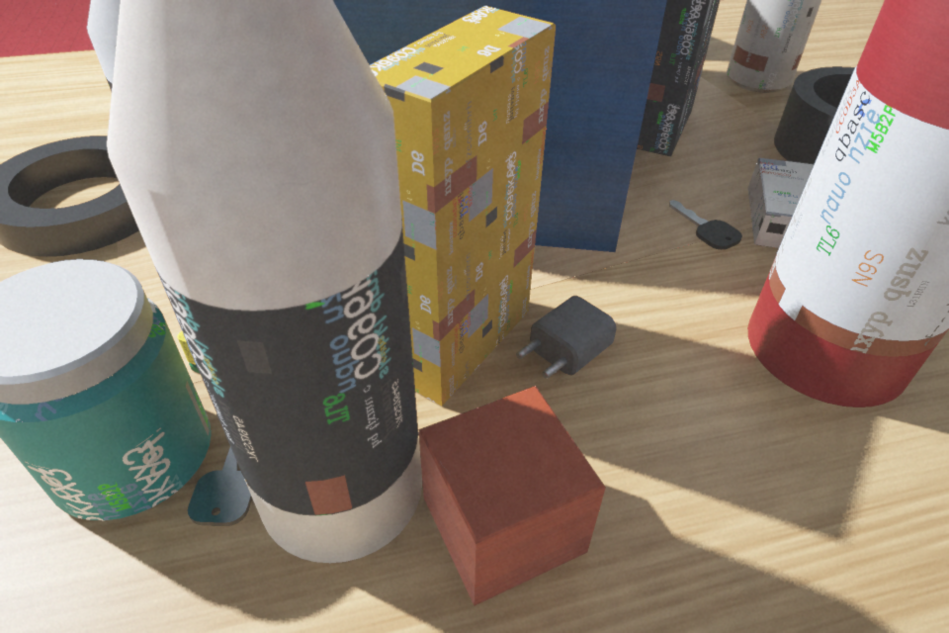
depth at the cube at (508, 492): 248 mm
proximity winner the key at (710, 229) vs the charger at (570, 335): The charger
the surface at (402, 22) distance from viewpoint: 354 mm
